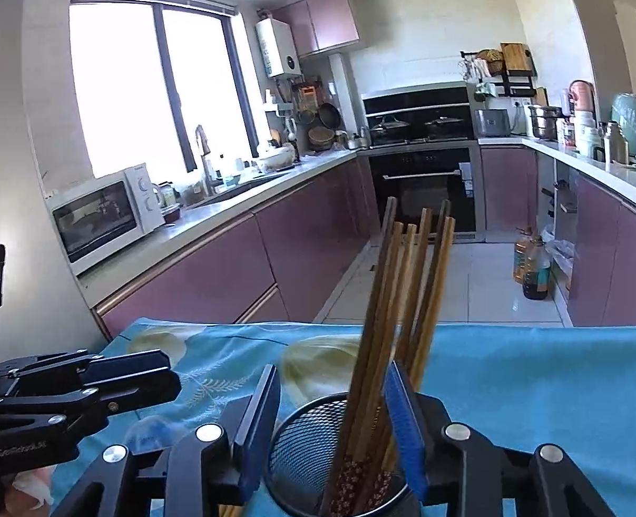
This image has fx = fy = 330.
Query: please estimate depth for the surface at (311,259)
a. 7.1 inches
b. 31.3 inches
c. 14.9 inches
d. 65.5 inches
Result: d
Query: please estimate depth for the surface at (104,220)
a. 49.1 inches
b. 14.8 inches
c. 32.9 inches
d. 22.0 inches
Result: c
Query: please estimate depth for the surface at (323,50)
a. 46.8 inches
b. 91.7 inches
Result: b
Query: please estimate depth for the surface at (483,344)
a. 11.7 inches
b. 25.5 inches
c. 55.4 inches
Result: a
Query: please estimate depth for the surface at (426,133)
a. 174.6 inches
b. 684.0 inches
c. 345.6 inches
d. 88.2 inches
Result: d
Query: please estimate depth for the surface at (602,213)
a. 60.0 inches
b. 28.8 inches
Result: b
